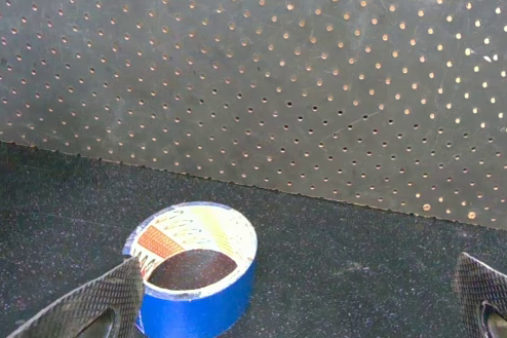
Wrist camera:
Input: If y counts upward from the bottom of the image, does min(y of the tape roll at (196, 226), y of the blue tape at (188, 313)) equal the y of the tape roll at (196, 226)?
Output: no
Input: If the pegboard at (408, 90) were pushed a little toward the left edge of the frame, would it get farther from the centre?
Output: no
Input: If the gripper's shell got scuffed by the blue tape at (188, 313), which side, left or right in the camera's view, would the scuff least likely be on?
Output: right
